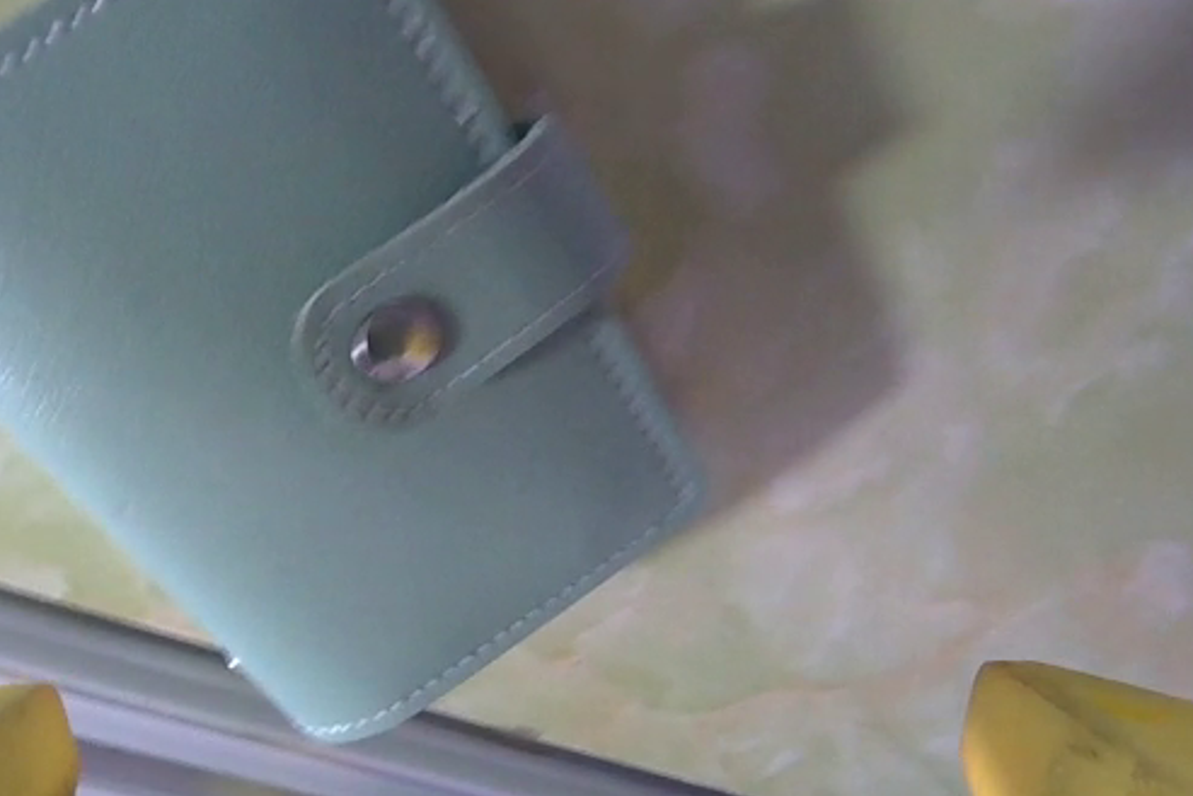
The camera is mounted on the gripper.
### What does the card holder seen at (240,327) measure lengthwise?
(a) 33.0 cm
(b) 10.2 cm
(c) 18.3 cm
(b) 10.2 cm

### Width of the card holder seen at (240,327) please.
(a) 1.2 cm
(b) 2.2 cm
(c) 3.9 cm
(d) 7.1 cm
(d) 7.1 cm

